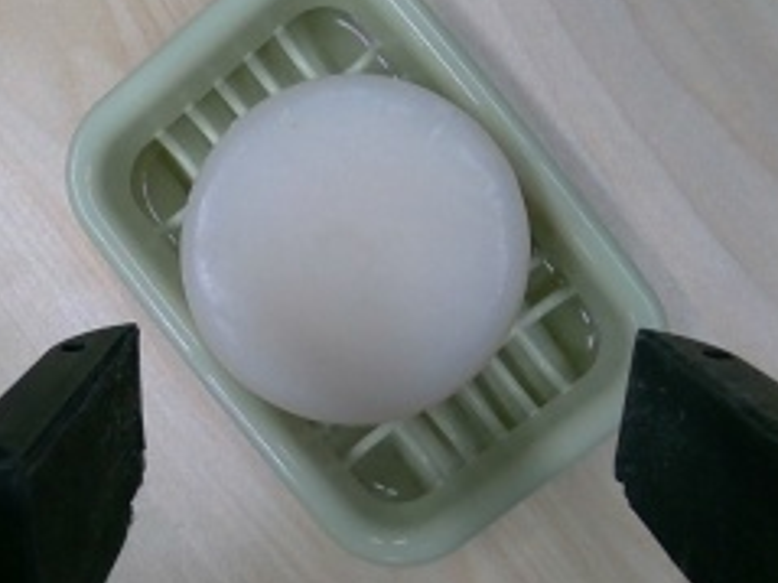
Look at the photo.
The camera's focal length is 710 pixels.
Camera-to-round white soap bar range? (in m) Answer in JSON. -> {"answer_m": 0.124}
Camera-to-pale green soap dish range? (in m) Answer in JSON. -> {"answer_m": 0.148}
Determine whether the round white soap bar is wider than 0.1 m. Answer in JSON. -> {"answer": false}
